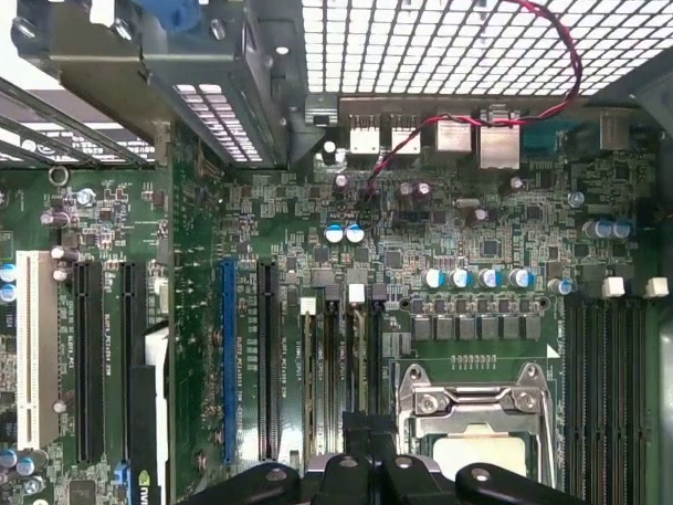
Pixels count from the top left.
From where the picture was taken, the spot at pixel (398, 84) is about 16.1 cm away.
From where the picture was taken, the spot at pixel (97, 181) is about 20.2 cm away.
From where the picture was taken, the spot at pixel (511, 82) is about 15.9 cm away.
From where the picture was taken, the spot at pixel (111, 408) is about 19.9 cm away.
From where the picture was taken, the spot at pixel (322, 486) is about 10.0 cm away.
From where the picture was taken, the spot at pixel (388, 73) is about 15.1 cm away.
